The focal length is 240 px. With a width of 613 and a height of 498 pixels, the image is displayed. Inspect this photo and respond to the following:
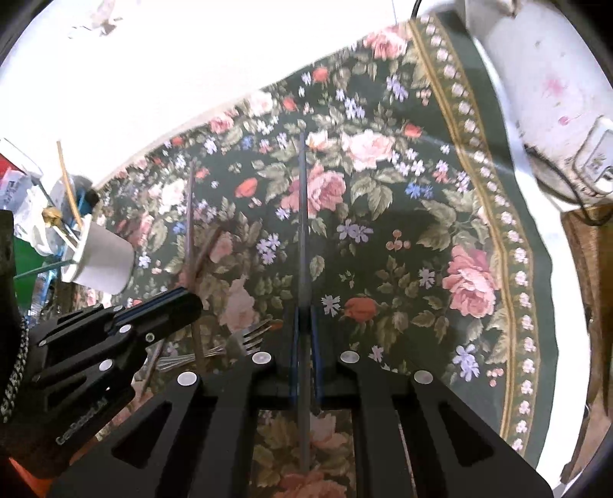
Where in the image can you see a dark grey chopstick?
(302, 214)

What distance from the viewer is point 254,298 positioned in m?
0.19

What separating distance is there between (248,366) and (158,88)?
385 mm

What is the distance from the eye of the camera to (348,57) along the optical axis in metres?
0.19

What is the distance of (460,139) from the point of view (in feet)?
0.57

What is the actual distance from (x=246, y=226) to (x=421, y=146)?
194 mm

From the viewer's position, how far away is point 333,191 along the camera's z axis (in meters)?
0.21

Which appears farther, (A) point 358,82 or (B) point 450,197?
(A) point 358,82

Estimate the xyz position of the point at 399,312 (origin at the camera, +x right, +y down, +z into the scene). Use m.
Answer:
(0.070, 0.042, 0.151)

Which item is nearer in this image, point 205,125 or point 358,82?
point 358,82

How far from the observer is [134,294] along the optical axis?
25.0 centimetres

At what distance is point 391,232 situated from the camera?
0.17 meters

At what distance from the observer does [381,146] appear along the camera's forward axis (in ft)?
0.69

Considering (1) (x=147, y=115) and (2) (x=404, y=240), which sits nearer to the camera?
(2) (x=404, y=240)

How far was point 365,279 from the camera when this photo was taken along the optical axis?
166 millimetres

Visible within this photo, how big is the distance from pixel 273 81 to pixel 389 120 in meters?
0.17

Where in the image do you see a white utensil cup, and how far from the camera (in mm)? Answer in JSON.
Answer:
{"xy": [102, 264], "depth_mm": 219}

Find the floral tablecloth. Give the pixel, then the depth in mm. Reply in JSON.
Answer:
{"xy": [420, 230], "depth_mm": 168}

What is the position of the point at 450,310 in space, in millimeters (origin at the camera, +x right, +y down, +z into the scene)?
(109, 41, 142)

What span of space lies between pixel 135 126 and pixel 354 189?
1.273ft
